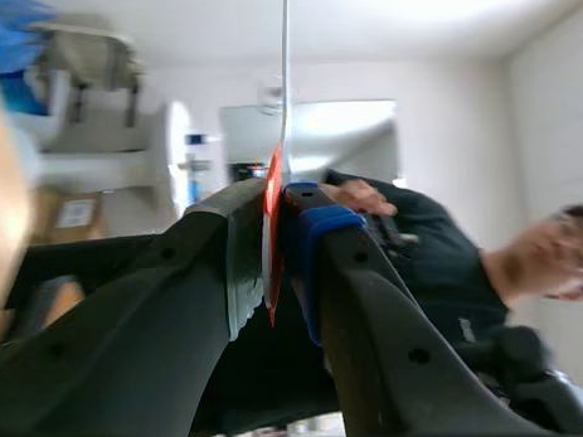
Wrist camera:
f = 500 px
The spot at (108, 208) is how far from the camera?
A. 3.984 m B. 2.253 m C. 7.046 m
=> B
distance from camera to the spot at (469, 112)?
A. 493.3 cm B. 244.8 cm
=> B
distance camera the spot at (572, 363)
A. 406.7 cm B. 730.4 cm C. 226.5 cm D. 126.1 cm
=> C
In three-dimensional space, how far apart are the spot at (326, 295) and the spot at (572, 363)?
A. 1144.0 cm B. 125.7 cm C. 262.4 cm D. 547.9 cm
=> C
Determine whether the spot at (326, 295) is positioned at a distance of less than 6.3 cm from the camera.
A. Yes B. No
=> B
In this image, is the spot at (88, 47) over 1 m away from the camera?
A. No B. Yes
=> B
